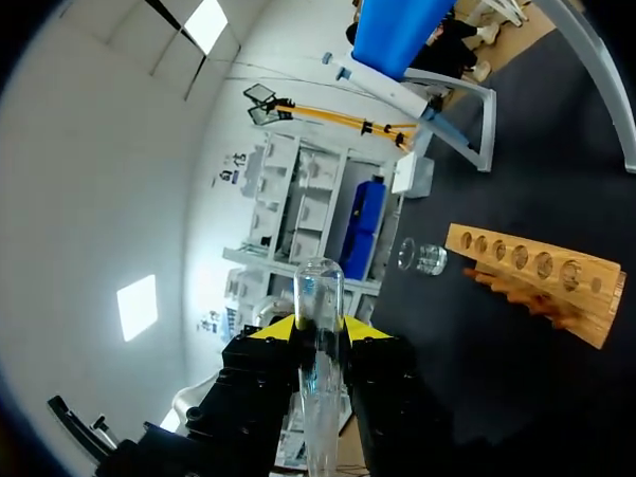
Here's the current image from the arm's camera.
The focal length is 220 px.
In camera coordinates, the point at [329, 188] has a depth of 186 cm.
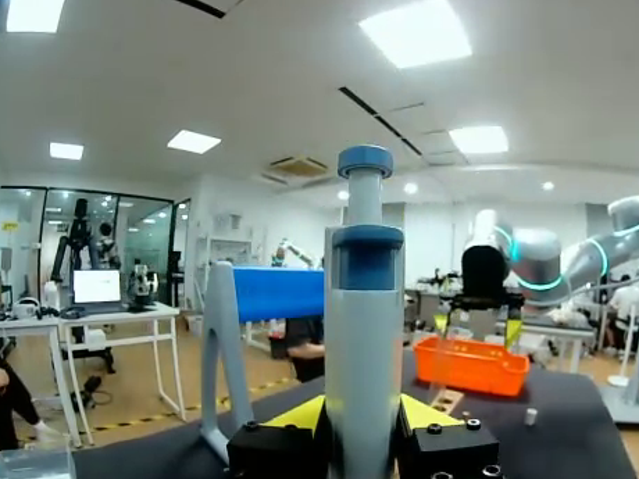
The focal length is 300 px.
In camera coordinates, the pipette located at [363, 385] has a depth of 7 cm.
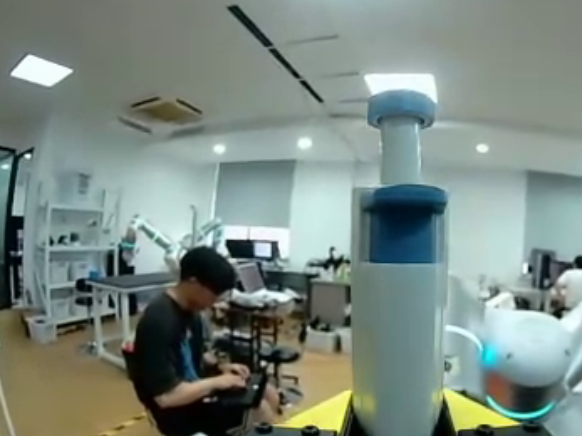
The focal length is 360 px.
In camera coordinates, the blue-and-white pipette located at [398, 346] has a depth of 8 cm.
